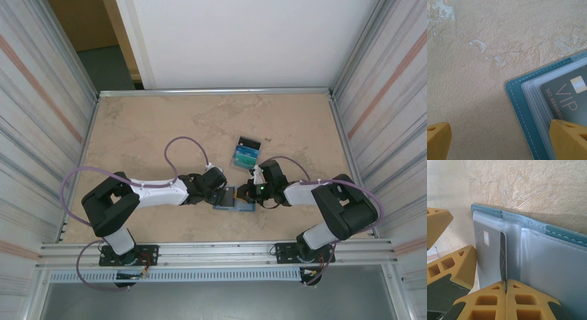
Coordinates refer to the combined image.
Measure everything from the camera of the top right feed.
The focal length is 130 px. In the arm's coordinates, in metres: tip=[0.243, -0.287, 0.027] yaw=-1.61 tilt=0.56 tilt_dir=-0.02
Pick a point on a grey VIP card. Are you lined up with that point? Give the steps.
Grey VIP card: at (579, 96)
Where the gripper would land: (499, 122)
Error right in the image ~ 0.056 m
Error up in the image ~ 0.021 m
Image right, in the arm's axes = (cos(yaw), sin(yaw)) = (cos(-1.61), sin(-1.61)) = (-0.039, -0.999)
Image up, in the arm's axes = (-sin(yaw), cos(yaw)) = (0.999, -0.039)
Move = error right * image right + error up * image up = 0.056 * (-0.039, -0.999) + 0.021 * (0.999, -0.039) = (0.019, -0.057) m
Target = tip + move = (0.243, -0.287) + (0.019, -0.057) = (0.262, -0.344) m
Length of the move = sqrt(0.019**2 + (-0.057)**2) = 0.060 m
Lined up (within 0.02 m)? 0.060 >= 0.02, so no
